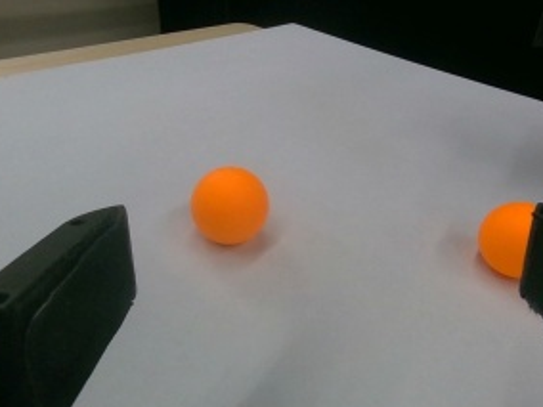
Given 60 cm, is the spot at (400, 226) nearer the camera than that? Yes
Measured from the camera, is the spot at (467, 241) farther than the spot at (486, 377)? Yes
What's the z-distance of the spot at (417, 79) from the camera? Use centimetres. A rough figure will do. 47
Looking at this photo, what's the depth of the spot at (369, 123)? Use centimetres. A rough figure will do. 36
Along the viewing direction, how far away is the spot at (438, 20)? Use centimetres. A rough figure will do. 83
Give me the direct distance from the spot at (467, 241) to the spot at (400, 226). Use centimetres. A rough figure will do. 4
